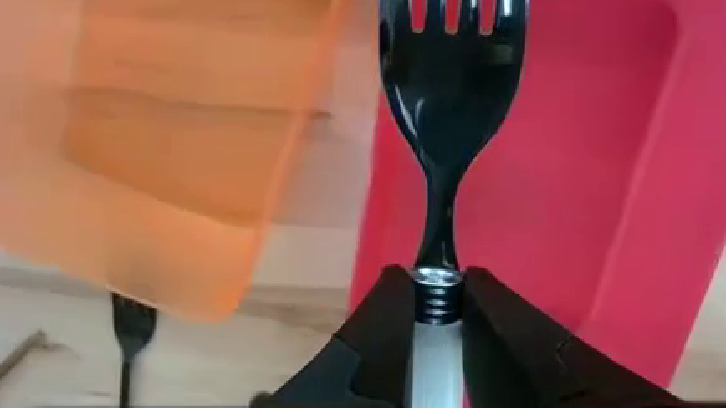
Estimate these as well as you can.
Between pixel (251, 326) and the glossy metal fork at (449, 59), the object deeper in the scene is pixel (251, 326).
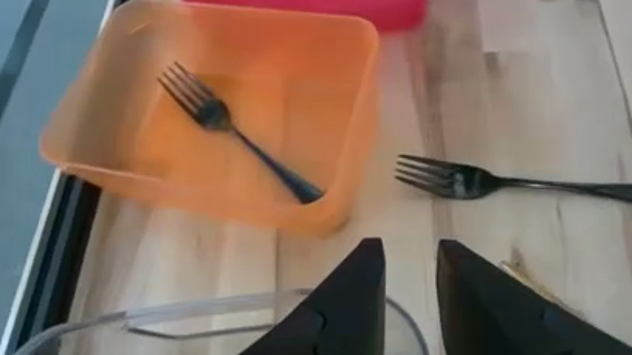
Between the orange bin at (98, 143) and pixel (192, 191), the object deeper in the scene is the orange bin at (98, 143).
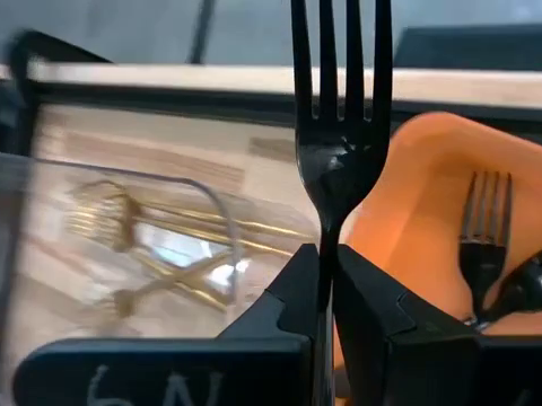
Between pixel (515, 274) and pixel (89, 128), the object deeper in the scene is pixel (89, 128).
